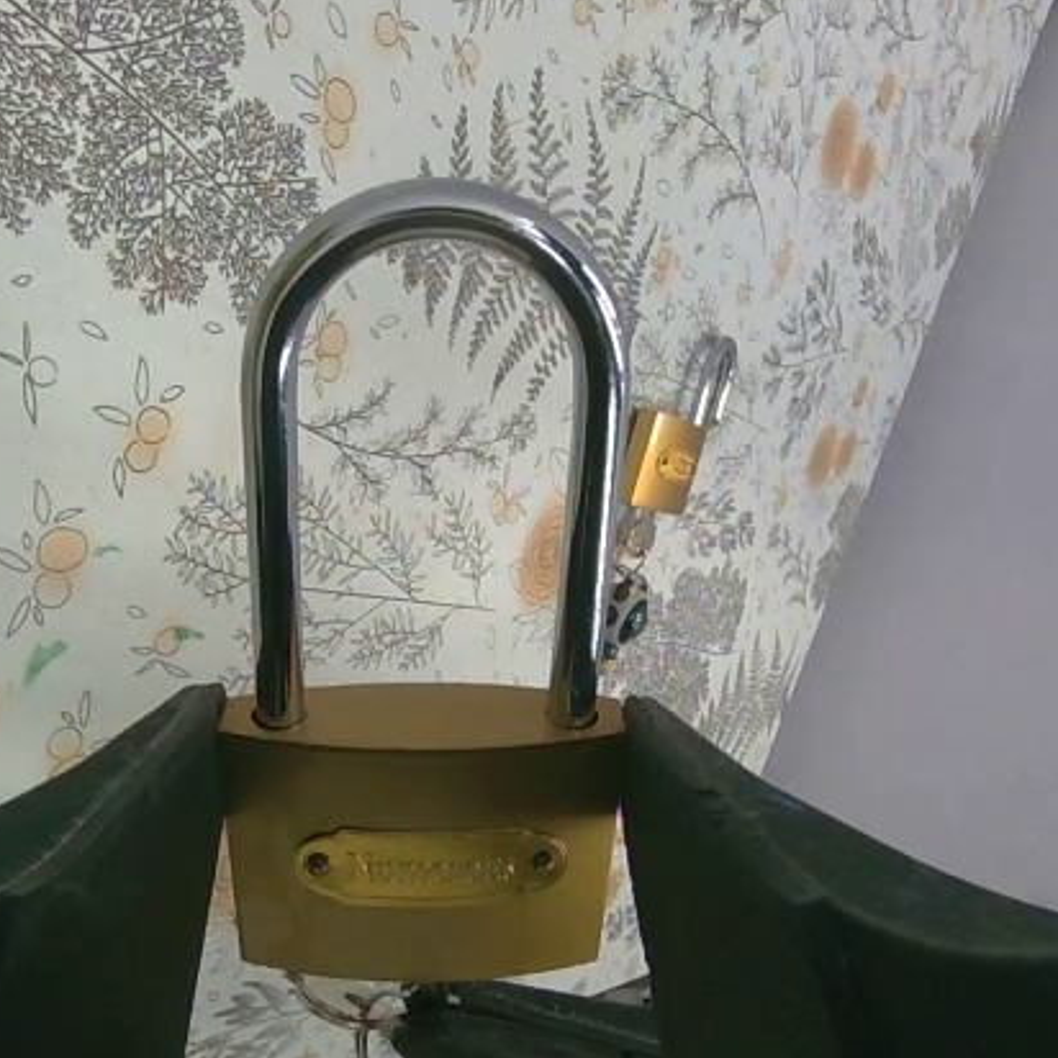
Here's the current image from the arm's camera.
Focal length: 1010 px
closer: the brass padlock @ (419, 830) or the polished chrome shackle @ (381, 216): polished chrome shackle
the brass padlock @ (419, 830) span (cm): 11.2
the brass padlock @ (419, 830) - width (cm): 4.6
